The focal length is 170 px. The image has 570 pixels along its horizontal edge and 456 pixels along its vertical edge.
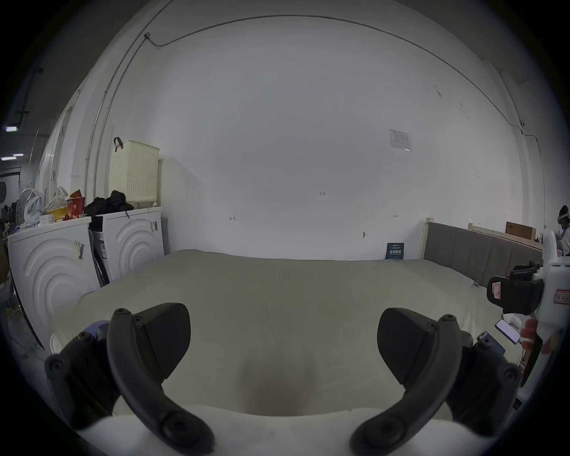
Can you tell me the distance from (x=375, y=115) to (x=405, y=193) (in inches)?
26.46

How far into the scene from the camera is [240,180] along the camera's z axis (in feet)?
3.754

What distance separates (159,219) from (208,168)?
0.556 meters

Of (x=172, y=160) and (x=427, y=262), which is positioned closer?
(x=427, y=262)

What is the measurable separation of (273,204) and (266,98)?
84.8 cm

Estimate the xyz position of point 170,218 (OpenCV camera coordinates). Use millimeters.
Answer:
(-973, -86, 1211)

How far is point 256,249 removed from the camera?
1208 mm

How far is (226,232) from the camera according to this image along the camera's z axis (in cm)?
120.2

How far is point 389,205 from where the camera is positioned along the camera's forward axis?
3.683ft

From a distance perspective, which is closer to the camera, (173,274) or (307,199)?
(173,274)

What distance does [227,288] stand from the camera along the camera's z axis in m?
0.688

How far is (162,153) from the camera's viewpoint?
1127mm

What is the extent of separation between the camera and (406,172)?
107.4 cm

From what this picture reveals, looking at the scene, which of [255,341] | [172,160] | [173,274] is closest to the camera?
[255,341]

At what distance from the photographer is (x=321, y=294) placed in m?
0.676

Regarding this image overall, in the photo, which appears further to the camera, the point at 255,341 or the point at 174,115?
the point at 174,115

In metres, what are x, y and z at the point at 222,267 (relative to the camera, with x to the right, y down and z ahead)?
(-0.366, 0.228, 0.927)

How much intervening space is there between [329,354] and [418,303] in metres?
0.478

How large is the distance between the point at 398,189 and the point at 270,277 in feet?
3.730

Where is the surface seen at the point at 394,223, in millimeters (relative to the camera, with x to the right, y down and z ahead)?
(852, -42, 1139)

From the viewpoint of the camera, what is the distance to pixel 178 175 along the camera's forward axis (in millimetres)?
1155

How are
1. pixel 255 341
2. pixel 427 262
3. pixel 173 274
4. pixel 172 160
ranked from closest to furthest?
pixel 255 341 < pixel 173 274 < pixel 427 262 < pixel 172 160

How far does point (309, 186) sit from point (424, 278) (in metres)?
0.949
